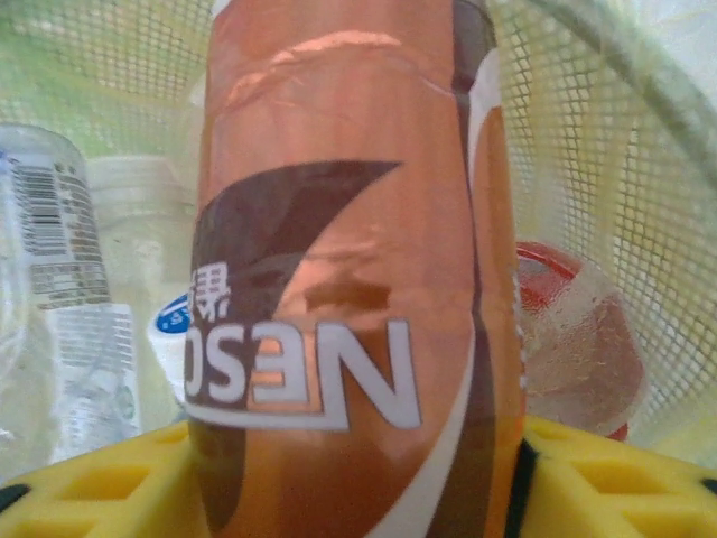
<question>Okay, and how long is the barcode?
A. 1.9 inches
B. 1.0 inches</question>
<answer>B. 1.0 inches</answer>
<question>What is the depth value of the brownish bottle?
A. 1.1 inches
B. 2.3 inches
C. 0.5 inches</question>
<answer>B. 2.3 inches</answer>
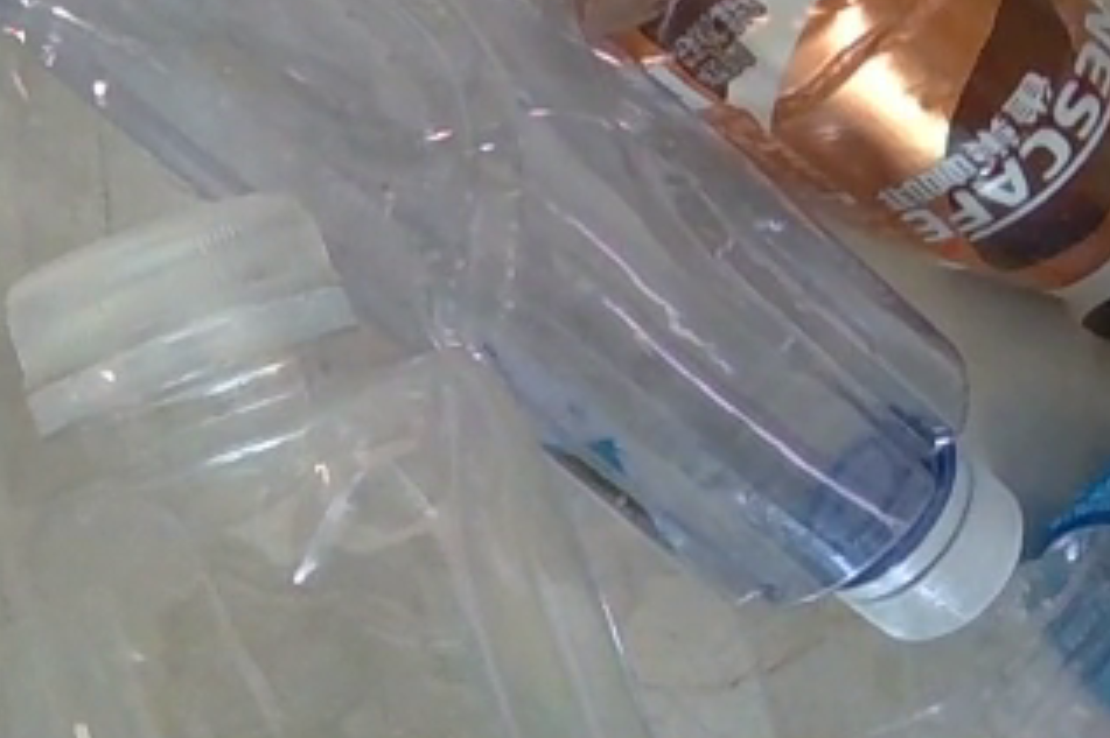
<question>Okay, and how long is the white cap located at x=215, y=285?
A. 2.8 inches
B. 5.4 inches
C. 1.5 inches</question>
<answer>C. 1.5 inches</answer>
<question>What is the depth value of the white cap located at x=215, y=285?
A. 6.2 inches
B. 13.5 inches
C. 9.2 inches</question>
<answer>A. 6.2 inches</answer>
